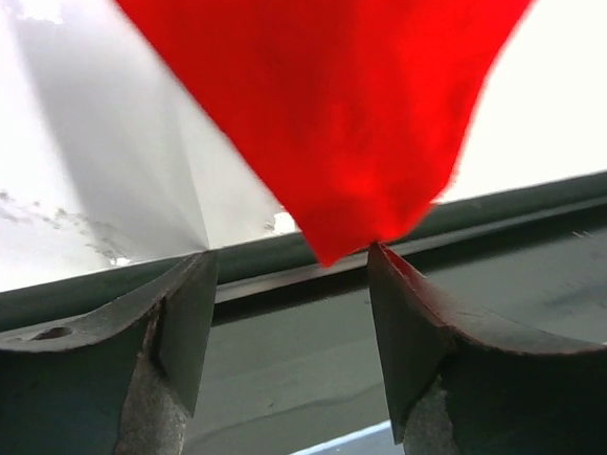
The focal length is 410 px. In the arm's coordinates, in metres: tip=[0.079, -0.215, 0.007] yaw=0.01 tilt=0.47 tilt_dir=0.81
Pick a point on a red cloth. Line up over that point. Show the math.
Red cloth: at (338, 65)
Spot straight below the gripper: (288, 255)
Error right in the picture ≈ 0.013 m
Error up in the picture ≈ 0.069 m
Picture right, in the arm's axes = (cos(yaw), sin(yaw)) = (cos(0.01), sin(0.01)) = (1.000, 0.010)
Picture up, in the arm's axes = (-sin(yaw), cos(yaw)) = (-0.010, 1.000)
Move = error right × picture right + error up × picture up = 0.013 × (1.000, 0.010) + 0.069 × (-0.010, 1.000) = (0.012, 0.069) m
Target = tip + move = (0.079, -0.215) + (0.012, 0.069) = (0.091, -0.146) m
Distance to move = √(0.012² + 0.069²) = 0.070 m
Already lined up (within 0.02 m)? 0.070 ≥ 0.02, so no
